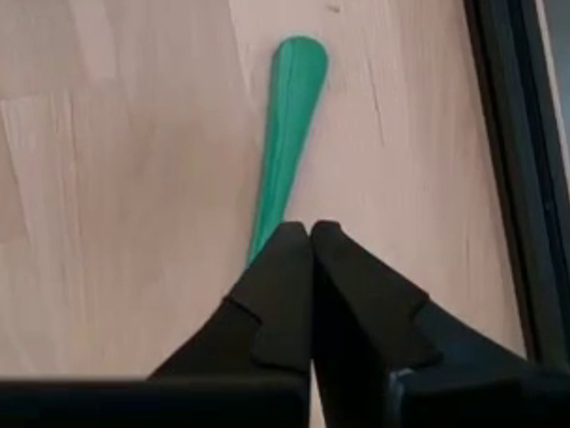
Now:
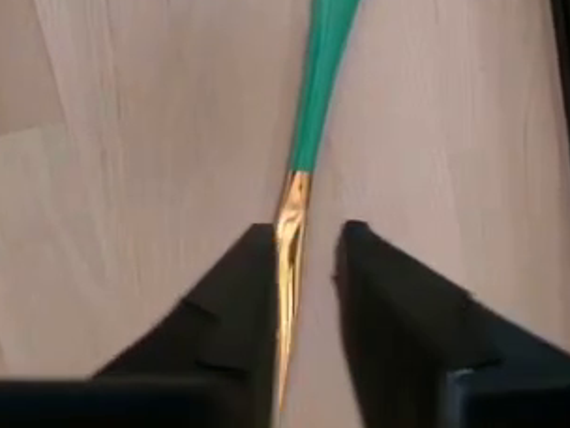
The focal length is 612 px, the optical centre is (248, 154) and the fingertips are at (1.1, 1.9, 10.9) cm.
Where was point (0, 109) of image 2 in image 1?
out of view
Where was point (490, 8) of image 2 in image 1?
[430, 132]
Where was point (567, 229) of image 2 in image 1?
[509, 329]
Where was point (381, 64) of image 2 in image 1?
[331, 186]
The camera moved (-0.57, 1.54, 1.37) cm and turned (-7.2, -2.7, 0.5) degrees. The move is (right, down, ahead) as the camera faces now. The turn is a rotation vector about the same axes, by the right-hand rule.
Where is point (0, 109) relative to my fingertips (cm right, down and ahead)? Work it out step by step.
Match in image 1: out of view, so can't triangulate
Depth by eye ≈ 22.5 cm
Right of the camera = (x - centre x) · depth / focal length = (0 - 248) · 22.5 / 612 = -9.1 cm
Down from the camera = (y - centre y) · depth / focal length = (109 - 154) · 22.5 / 612 = -1.7 cm
From the fingertips = (right, down, depth) - fingertips = (-9.1, -1.7, 22.5) - (1.1, 1.9, 10.9) = (-10.2, -3.6, 11.6) cm
Would closing now pinch that exact spot? no
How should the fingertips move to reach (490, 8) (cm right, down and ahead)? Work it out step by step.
Match in image 1: (430, 132)
Lens distortion: small
Corrected for the turn = (430, 132) rotated by (7.2, 2.7, -0.5) degrees = (464, 51)
Shift in y = 51 - 8 = 43 px
Pixels from centre = 51 - 154 = -103 px
Depth = (focal length · move down - pixels from centre · move ahead) / shift = (612 · 1.54 - (-103) · 1.37) / 43 = (942.48 - (-141.11)) / 43 = 1083.59 / 43 = 25.2 cm
Right of the camera = (x - centre x) · depth / focal length = (490 - 248) · 25.2 / 612 = 10.0 cm
Down from the camera = (y - centre y) · depth / focal length = (8 - 154) · 25.2 / 612 = -6.0 cm
From the fingertips = (right, down, depth) - fingertips = (10.0, -6.0, 25.2) - (1.1, 1.9, 10.9) = (8.9, -7.9, 14.3) cm
Would closing now pinch that exact spot? no
